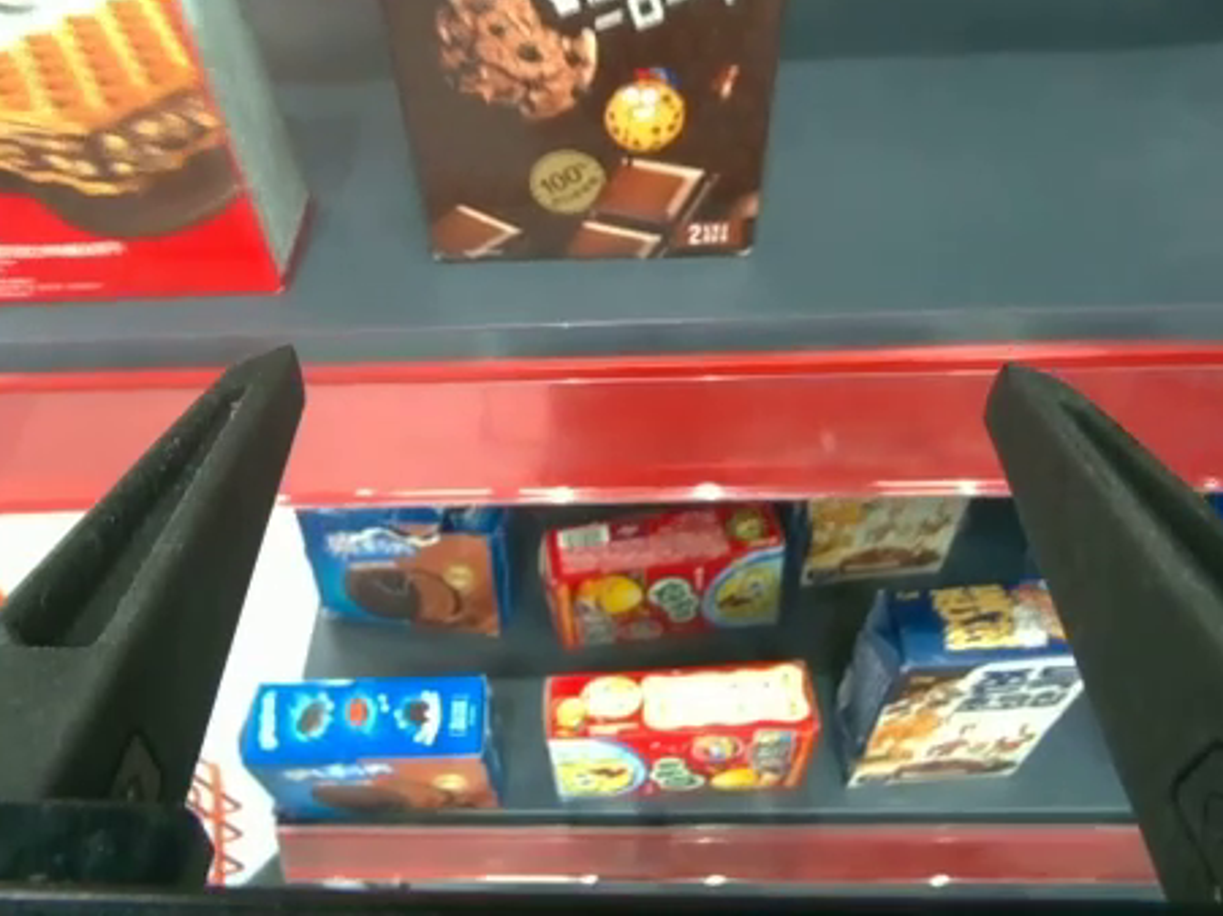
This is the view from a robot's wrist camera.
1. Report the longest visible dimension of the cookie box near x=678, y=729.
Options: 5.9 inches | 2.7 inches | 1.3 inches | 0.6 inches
5.9 inches
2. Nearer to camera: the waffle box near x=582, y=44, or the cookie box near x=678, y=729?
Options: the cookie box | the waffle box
the waffle box
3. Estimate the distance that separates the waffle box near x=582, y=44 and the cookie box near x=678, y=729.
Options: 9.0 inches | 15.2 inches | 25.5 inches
15.2 inches
